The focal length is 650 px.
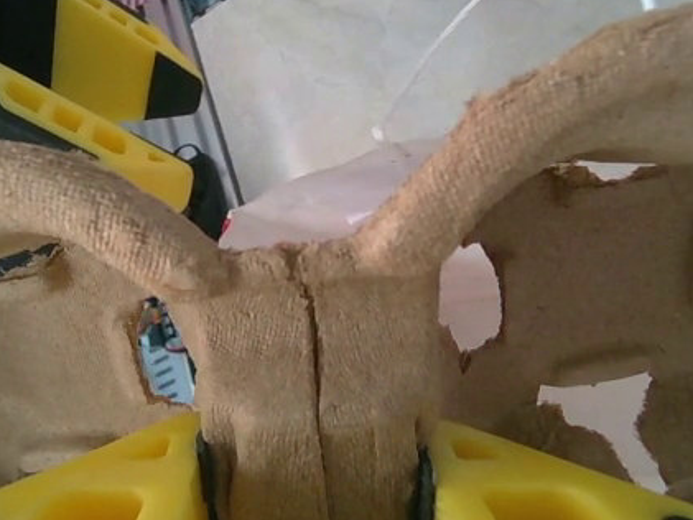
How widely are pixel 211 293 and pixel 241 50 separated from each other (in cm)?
56.2

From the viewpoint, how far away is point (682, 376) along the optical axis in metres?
0.110

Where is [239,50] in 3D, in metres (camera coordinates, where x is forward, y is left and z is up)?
(0.590, 0.101, 0.197)

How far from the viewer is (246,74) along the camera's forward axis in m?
0.580

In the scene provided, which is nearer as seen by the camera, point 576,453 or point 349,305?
point 349,305

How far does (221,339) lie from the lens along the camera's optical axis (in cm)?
7.4

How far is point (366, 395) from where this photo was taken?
7.6cm

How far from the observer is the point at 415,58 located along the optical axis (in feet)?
1.678

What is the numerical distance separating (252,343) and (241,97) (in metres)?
0.534

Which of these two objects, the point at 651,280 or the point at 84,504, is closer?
the point at 84,504

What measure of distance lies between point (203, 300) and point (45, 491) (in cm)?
2.6

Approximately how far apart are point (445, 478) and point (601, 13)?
46.4 centimetres

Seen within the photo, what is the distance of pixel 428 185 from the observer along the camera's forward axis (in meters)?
0.067

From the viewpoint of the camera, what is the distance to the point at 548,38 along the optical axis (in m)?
0.470

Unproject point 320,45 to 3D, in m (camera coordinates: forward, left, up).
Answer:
(0.553, 0.023, 0.188)

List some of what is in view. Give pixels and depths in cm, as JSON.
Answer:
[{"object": "brown pulp cup carrier", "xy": [313, 305], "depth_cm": 7.3}]

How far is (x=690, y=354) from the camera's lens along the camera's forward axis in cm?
10.8

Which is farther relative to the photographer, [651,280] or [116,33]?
[116,33]
